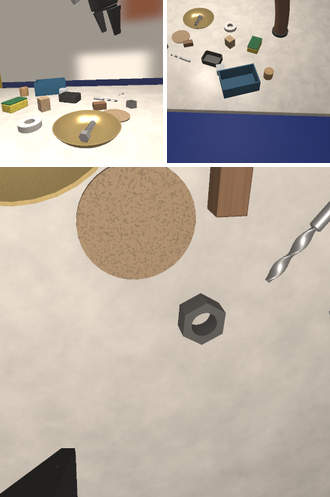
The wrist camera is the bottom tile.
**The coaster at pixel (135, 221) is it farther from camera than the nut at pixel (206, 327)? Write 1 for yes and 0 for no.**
0

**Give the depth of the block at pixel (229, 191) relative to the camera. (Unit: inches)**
12.7 inches

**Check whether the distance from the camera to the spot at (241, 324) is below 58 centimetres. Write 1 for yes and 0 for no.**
1

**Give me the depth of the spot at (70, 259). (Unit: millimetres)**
350 millimetres

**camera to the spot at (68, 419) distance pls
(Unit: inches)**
17.3 inches

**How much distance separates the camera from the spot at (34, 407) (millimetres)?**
421 millimetres

